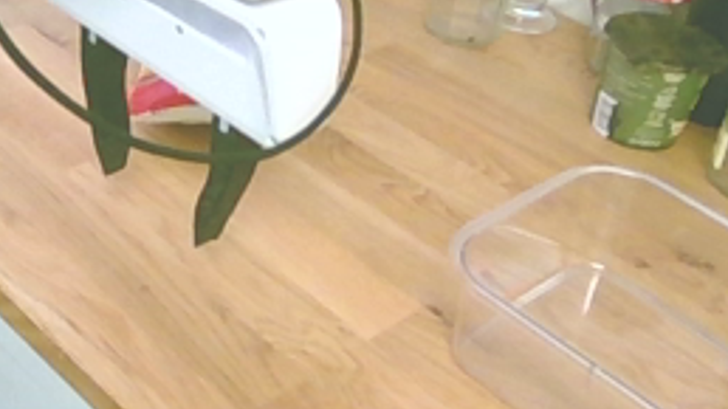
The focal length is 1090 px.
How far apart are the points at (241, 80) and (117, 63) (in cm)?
11.8
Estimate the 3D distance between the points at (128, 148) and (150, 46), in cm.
10.8
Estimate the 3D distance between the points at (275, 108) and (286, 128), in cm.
1.2
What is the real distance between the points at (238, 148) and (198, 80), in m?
0.04
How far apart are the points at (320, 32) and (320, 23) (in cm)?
0.4
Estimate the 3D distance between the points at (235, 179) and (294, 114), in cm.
8.4
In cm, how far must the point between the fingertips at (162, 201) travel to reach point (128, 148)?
4.3
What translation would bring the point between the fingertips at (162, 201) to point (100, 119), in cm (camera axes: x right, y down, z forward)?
-3.7, -4.9, -0.5
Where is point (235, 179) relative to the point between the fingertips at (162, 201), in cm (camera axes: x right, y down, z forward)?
4.5, -1.1, -5.7
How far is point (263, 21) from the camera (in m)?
0.50
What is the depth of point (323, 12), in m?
0.52
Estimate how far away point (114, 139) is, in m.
0.66
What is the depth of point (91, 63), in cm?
63.4
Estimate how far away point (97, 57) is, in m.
0.63
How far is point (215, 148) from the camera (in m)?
0.58
